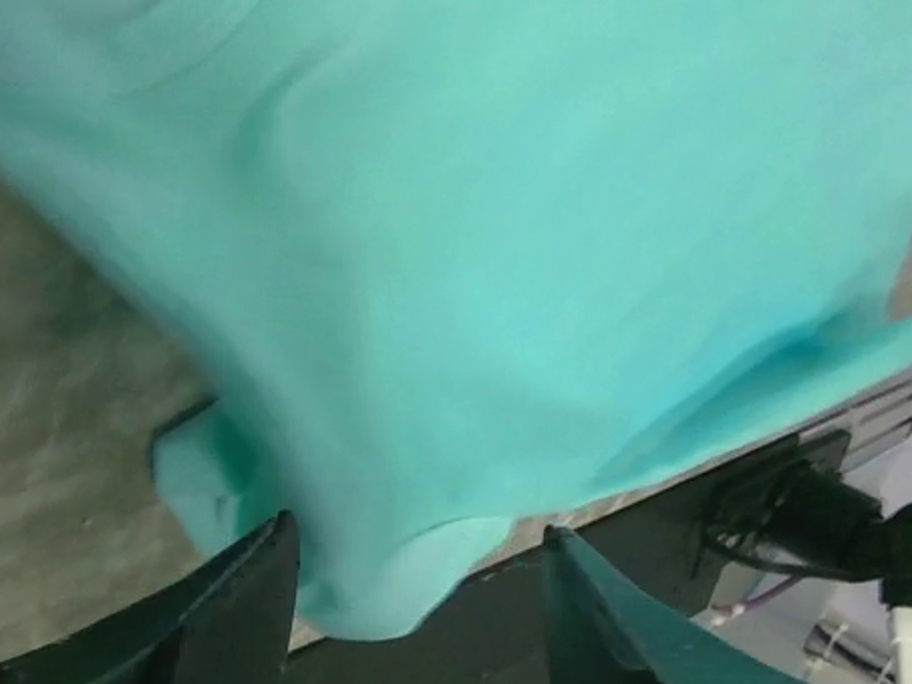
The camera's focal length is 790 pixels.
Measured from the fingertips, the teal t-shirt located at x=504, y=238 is 6 inches away.
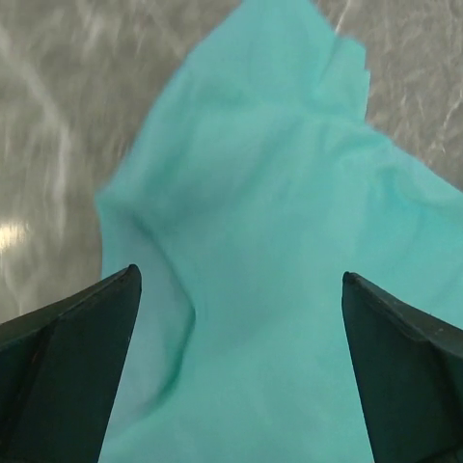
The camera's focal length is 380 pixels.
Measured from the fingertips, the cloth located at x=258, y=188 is 7 inches away.
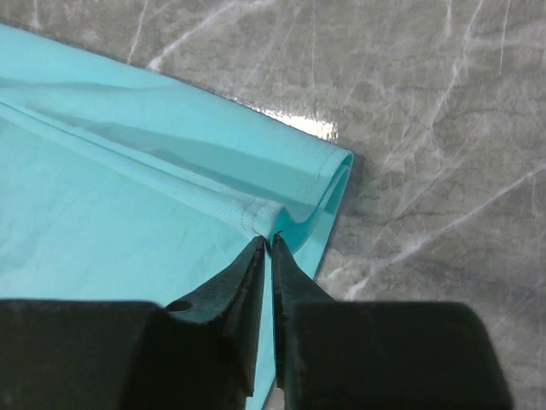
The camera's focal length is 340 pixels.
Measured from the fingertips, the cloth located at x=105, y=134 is 7 inches away.
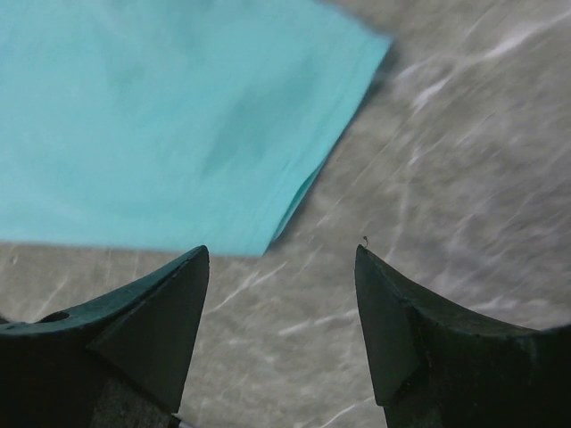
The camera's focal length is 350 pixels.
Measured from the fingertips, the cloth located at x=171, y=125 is 5 inches away.
